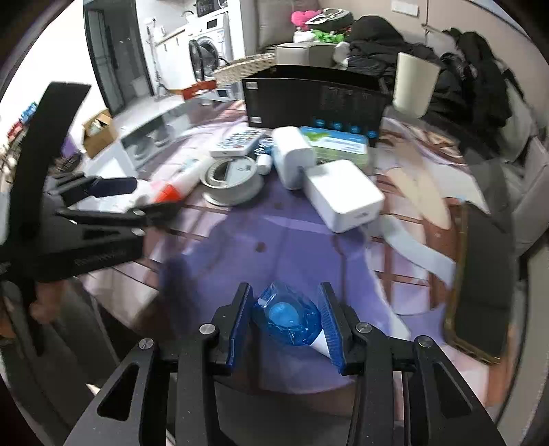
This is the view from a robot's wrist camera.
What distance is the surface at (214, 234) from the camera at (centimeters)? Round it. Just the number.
17

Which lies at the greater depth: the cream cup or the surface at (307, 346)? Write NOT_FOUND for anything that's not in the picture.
cream cup

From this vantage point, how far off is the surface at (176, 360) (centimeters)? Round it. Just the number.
6

